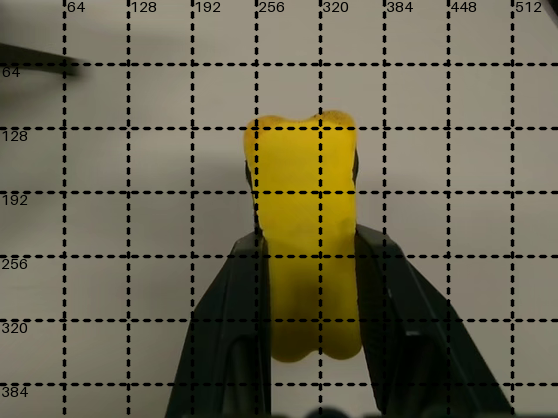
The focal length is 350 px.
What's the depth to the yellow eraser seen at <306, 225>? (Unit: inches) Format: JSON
{"value_in": 3.6}

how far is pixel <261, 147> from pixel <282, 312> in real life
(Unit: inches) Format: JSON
{"value_in": 1.8}

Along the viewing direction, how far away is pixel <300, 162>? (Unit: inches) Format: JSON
{"value_in": 3.7}

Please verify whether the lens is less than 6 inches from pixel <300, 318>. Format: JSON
{"value": true}

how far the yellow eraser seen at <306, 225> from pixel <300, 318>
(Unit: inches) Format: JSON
{"value_in": 0.9}

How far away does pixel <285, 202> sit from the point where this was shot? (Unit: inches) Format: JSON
{"value_in": 3.6}

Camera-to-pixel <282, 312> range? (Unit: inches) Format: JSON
{"value_in": 3.5}

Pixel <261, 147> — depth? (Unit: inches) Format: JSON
{"value_in": 3.7}

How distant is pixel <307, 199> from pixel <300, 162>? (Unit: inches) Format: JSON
{"value_in": 0.4}

